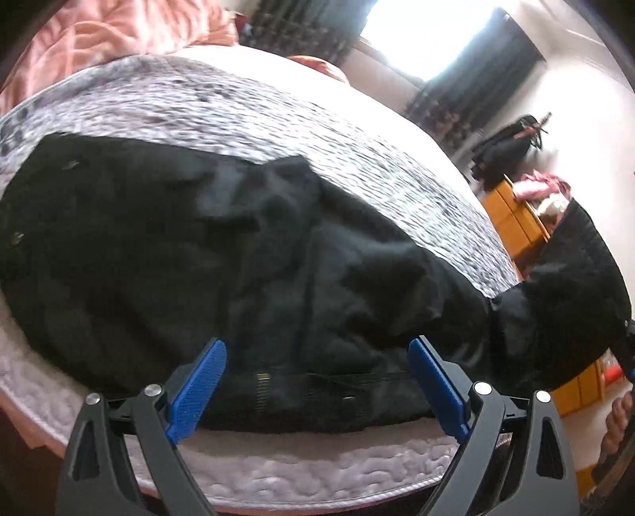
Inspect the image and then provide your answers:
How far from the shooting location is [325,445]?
17.1 cm

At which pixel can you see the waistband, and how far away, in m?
(318, 393), 0.167 m

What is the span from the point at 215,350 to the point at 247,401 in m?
0.071

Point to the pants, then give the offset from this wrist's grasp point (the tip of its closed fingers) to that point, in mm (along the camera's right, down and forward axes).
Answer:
[199,246], offset (-91, -53, 44)

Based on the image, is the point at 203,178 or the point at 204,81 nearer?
the point at 203,178

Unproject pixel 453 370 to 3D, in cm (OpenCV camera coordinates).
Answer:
(5.5, 4.0, 8.1)

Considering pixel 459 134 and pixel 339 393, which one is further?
pixel 459 134

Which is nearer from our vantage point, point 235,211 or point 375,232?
point 235,211

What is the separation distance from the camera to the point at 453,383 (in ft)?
0.237

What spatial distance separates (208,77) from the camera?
422 mm

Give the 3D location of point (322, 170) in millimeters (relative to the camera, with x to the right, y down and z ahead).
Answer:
(10, -168, 388)

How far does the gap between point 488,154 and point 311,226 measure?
2657mm

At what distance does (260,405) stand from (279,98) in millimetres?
649

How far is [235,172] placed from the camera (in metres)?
0.219

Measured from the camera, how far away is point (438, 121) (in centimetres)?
245.6

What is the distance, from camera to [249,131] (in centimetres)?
35.7

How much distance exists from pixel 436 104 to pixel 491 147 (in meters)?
1.002

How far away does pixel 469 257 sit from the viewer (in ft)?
1.629

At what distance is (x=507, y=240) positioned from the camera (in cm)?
163.2
